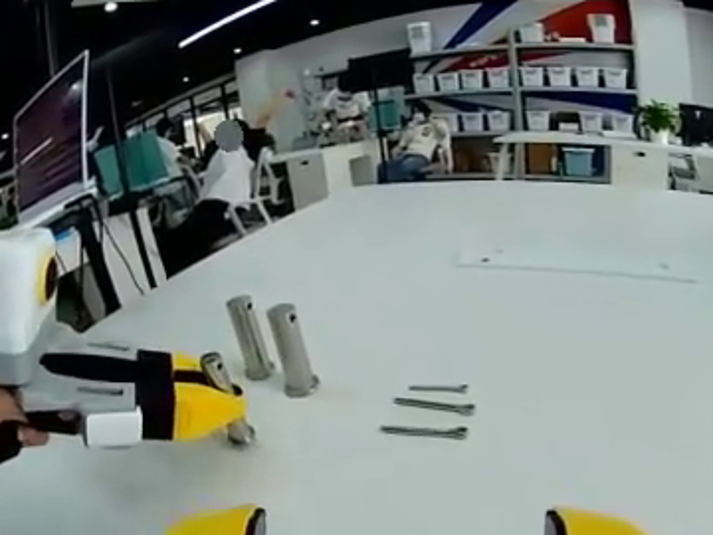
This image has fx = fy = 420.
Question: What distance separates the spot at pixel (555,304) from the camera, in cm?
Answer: about 35.7 cm

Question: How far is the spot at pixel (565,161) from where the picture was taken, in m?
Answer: about 4.206 m

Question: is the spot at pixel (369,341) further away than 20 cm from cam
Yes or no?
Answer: yes

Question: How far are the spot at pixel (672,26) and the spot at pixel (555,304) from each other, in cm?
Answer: about 560.1 cm

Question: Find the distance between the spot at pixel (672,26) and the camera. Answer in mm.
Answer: about 3366 mm

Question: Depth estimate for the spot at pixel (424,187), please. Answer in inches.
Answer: about 40.8 in

